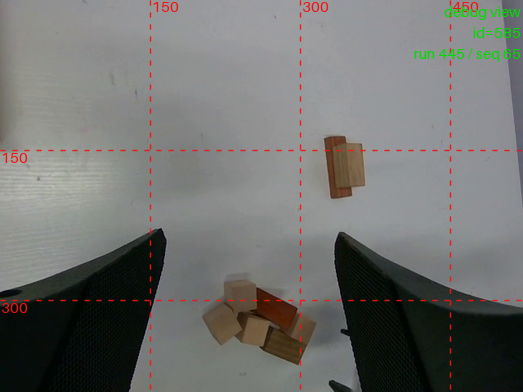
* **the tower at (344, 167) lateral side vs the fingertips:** Right
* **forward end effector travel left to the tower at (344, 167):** 0.23 metres
